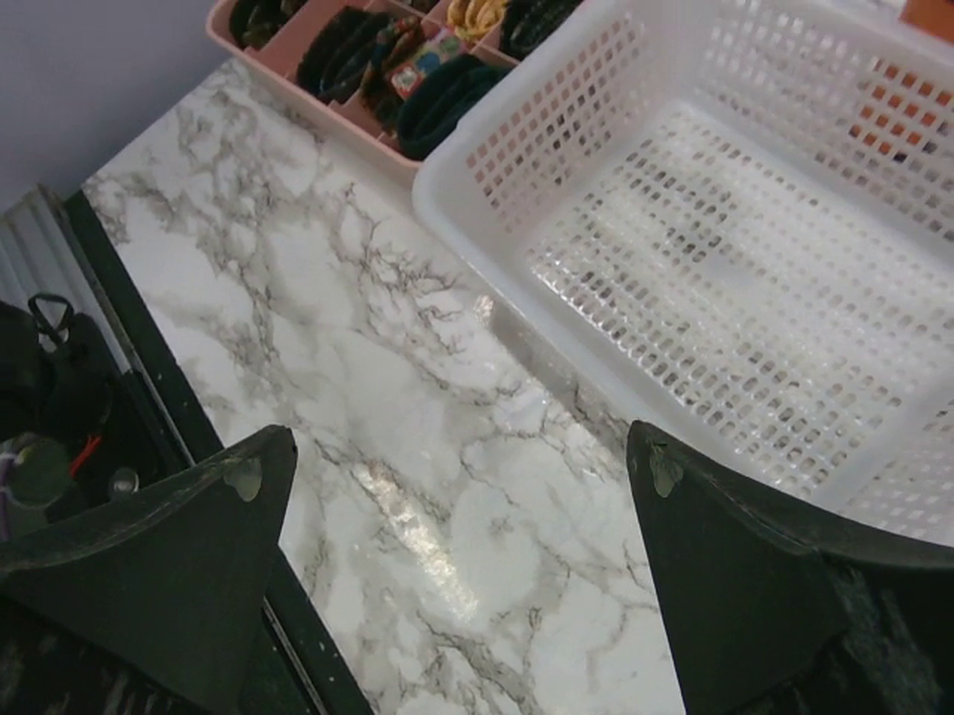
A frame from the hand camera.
From the end effector fingertips to the basket at pixel 704,189 it is 0.364 m.
